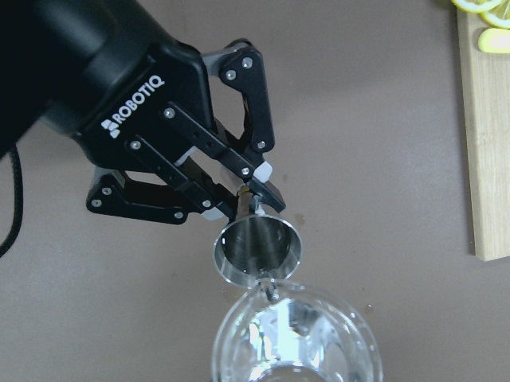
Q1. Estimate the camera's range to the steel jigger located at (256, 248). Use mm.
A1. Approximately 210 millimetres.

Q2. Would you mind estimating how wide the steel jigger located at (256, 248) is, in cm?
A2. Maybe 4.7 centimetres.

